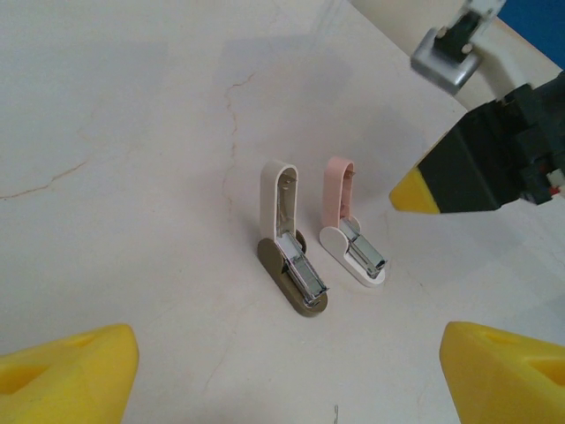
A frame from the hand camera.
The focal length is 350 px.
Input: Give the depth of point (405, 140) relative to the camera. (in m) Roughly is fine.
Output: roughly 0.47 m
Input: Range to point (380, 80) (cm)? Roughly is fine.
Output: roughly 55 cm
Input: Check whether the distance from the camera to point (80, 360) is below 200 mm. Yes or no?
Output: yes
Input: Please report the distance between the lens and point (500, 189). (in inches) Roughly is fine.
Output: roughly 9 in
